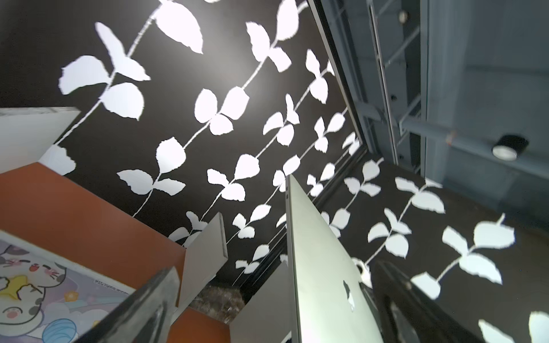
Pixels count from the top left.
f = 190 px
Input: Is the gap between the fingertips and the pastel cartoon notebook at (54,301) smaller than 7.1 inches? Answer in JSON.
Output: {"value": false}
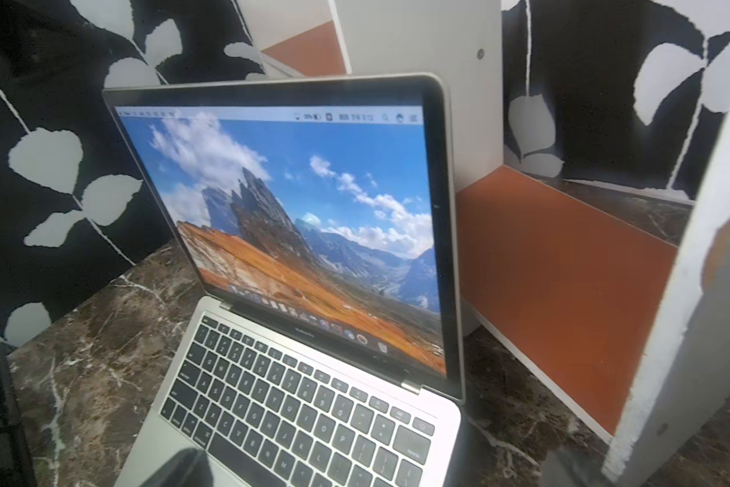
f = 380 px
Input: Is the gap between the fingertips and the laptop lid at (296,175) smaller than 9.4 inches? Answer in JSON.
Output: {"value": true}
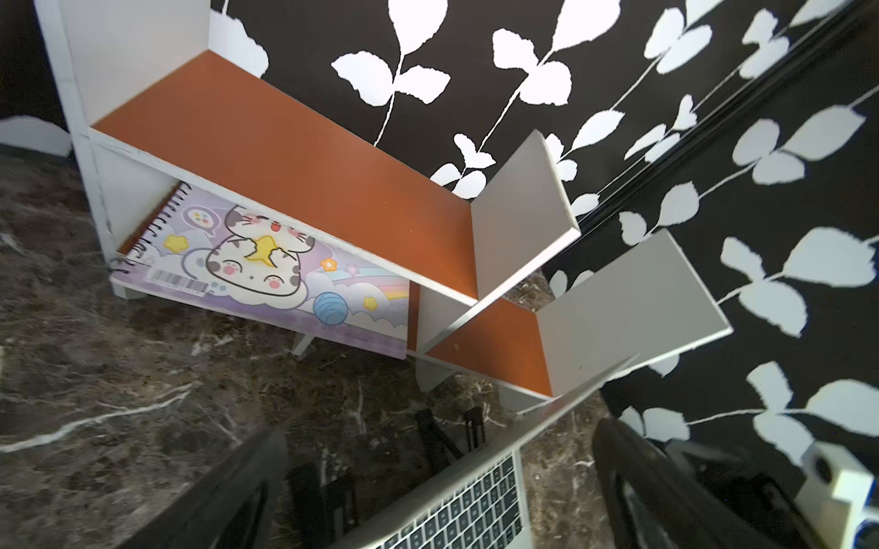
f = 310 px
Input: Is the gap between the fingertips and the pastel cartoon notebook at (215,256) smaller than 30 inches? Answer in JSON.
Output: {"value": true}
